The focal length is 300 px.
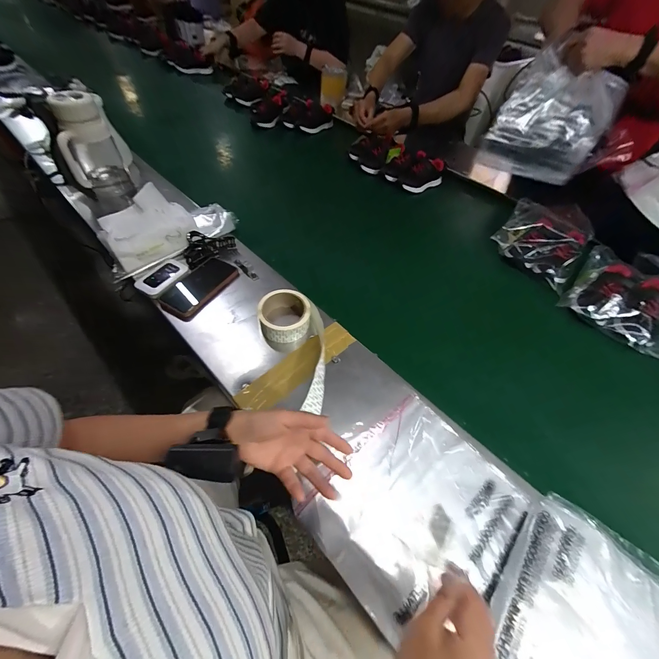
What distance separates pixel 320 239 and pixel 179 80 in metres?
0.892

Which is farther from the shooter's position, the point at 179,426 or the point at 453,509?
the point at 453,509

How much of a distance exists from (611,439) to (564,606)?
1.033 ft

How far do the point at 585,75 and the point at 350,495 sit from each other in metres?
1.118

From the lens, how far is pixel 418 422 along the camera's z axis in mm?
479

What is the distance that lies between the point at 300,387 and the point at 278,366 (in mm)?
57

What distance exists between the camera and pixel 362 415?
19.19 inches

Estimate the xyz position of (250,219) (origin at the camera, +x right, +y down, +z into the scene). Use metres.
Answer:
(-0.371, -0.517, 1.421)

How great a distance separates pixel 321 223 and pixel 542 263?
922mm

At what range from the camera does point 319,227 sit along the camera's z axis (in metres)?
1.397

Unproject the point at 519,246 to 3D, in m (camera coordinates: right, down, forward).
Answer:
(0.482, -0.210, 0.766)

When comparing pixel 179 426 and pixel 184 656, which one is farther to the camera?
pixel 179 426

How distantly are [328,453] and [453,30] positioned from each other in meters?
1.538

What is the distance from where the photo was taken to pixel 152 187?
2.012ft

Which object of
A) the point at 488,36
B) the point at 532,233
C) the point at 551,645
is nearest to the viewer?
the point at 551,645

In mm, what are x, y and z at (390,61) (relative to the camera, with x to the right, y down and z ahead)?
(229, -1013, 1141)

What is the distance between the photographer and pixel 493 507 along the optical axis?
41.9 centimetres

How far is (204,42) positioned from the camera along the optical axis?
155.6cm

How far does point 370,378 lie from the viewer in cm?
53.2

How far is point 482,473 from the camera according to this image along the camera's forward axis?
447 mm

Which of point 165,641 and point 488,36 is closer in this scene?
point 165,641

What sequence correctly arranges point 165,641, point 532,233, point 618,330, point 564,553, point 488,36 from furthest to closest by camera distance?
point 488,36, point 532,233, point 618,330, point 564,553, point 165,641

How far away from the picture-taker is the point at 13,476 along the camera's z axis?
173 millimetres
